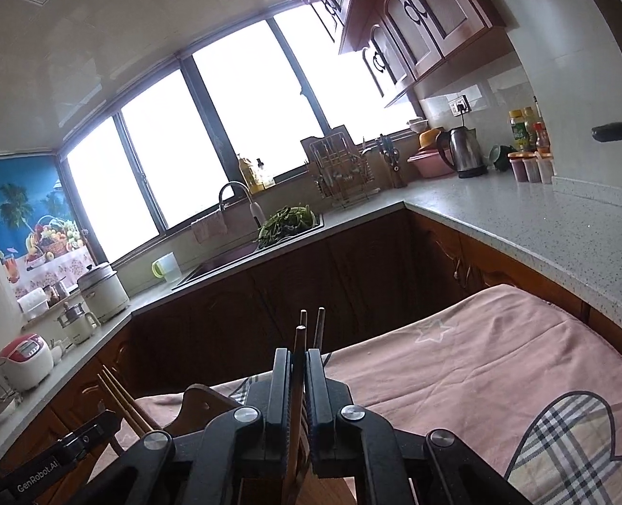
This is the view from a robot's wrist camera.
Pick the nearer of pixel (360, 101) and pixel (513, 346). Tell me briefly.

Between pixel (360, 101) and pixel (513, 346), the one that comes first in depth is pixel (513, 346).

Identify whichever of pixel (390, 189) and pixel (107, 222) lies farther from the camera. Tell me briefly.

Between pixel (390, 189) and pixel (107, 222), the more distant from the lens is pixel (107, 222).

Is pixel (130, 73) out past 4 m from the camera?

no

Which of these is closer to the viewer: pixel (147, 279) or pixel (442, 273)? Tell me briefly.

Of pixel (147, 279) and pixel (442, 273), the lower depth value goes to pixel (442, 273).

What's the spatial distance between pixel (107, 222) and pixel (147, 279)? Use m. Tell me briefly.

Straight-line distance, pixel (107, 222) to pixel (147, 279): 0.67 m.

